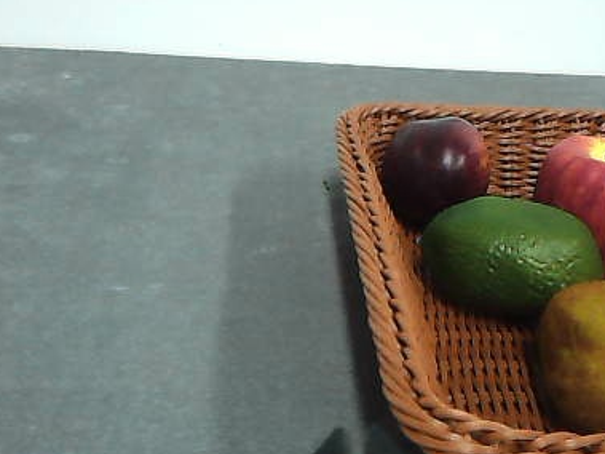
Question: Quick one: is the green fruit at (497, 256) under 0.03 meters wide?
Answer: no

